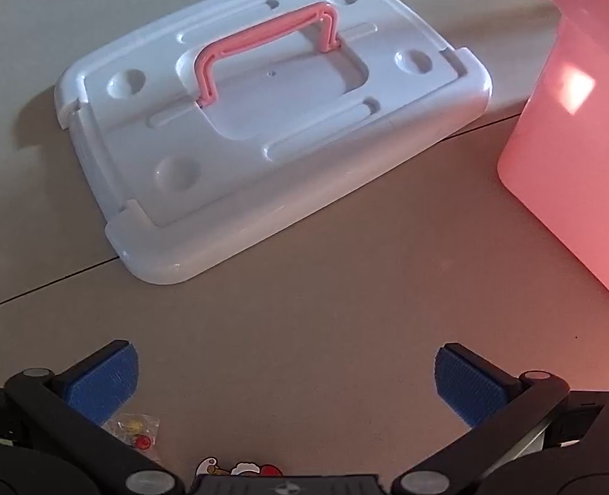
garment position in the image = no garment visible
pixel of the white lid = <272, 117>
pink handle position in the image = <264, 35>
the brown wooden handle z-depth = no brown wooden handle in this image
